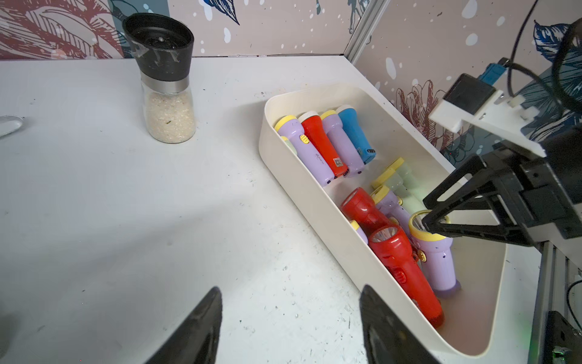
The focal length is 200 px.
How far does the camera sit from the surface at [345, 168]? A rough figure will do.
Around 0.34 m

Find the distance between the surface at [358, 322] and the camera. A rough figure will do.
Around 0.25 m

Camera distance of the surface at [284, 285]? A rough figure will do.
Around 0.24 m

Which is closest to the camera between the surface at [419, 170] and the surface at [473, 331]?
The surface at [473, 331]

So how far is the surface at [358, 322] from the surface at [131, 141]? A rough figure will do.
Around 0.36 m

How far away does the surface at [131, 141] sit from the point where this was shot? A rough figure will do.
Around 0.27 m

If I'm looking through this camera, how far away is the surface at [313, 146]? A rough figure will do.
Around 0.33 m

